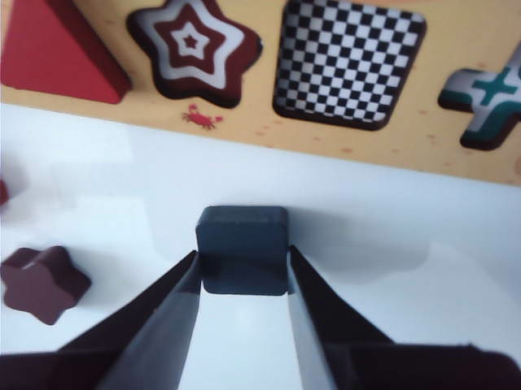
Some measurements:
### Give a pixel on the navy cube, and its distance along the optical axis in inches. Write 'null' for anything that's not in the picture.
(242,249), 5 inches

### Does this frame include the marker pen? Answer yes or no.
No.

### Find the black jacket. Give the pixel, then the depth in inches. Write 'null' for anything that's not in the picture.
null

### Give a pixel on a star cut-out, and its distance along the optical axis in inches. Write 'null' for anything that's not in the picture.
(194,50), 4 inches

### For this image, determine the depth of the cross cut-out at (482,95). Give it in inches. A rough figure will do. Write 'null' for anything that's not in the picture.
4

